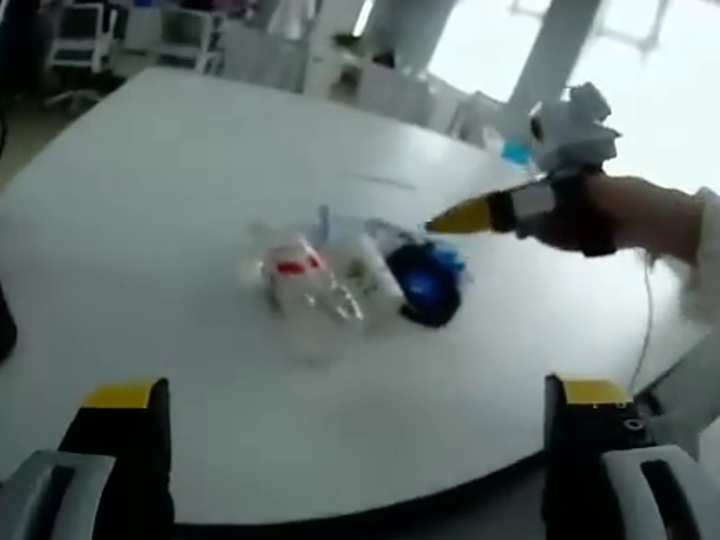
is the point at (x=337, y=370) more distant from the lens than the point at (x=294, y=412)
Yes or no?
Yes
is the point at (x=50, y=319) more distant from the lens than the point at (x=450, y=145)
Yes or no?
No
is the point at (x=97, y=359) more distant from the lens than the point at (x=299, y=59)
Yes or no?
No
